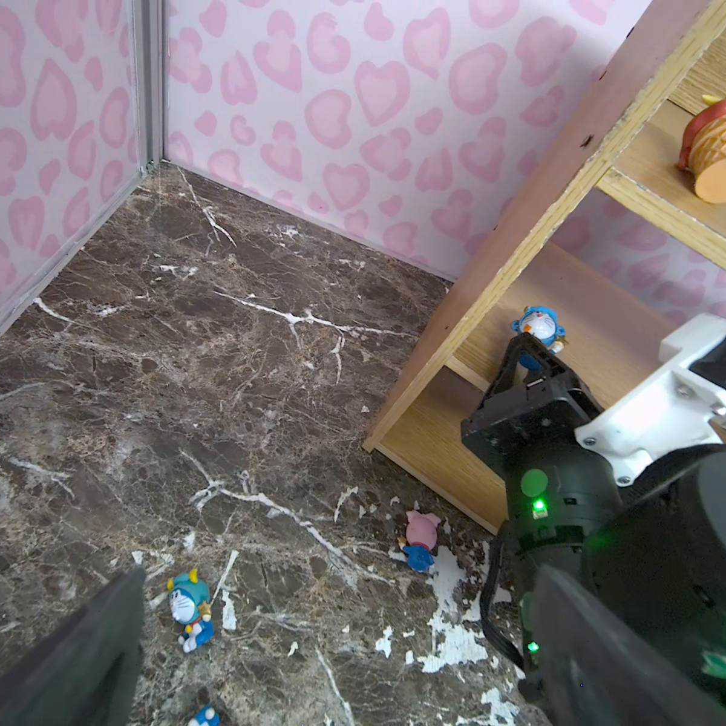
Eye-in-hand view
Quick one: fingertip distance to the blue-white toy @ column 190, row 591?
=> approx 261 millimeters
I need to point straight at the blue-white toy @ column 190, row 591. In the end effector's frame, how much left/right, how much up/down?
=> Move 112 millimeters to the left and 192 millimeters down.
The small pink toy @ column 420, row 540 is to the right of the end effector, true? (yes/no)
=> yes
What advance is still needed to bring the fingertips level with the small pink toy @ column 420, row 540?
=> That'd be 212 millimeters.
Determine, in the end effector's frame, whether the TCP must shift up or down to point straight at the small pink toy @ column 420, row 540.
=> In the gripper's own frame, pointing straight at the small pink toy @ column 420, row 540 requires the gripper to move down.
